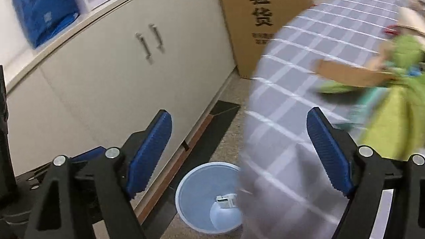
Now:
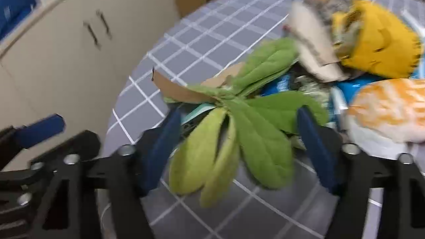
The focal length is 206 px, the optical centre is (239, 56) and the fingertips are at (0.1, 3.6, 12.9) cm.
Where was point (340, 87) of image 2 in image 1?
out of view
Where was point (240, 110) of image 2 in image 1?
[416, 85]
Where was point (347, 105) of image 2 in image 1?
out of view
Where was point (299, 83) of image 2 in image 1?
[422, 68]
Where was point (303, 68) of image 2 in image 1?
out of view
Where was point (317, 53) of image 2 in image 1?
out of view
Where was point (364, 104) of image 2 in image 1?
out of view
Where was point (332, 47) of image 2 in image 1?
out of view
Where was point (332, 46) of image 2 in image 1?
out of view
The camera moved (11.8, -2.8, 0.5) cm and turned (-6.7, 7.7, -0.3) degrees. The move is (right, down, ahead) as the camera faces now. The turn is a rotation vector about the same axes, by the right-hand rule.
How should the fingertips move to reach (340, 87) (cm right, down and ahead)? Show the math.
Match in image 1: out of view, so can't triangulate
Depth by eye ≈ 15.5 cm
Right of the camera ≈ 8.4 cm
Down from the camera ≈ 2.5 cm
From the fingertips = (right, down, depth) - fingertips = (8.4, 2.5, 15.5) - (0.1, 3.6, 12.9) = (8.3, -1.1, 2.6) cm
Would the fingertips close on that exact spot? no
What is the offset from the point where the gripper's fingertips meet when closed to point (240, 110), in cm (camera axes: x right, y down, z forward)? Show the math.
Match in image 1: (416, 85)
Lens distortion: too large to triangulate
Depth by eye ≈ 13.0 cm
Right of the camera = (x - centre x) * depth / focal length = (240 - 239) * 13.0 / 206 = 0.1 cm
Down from the camera = (y - centre y) * depth / focal length = (110 - 56) * 13.0 / 206 = 3.4 cm
From the fingertips = (right, down, depth) - fingertips = (0.1, 3.4, 13.0) - (0.1, 3.6, 12.9) = (0.0, -0.2, 0.1) cm
Would the fingertips close on that exact spot? yes
